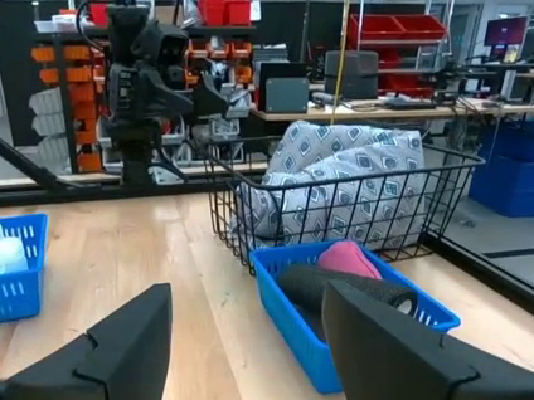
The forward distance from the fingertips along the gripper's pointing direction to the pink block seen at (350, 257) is 24 centimeters.
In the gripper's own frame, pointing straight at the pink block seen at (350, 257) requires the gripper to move down.
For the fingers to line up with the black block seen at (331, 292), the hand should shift 2 centimeters right.
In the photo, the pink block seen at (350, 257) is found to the right of the gripper.
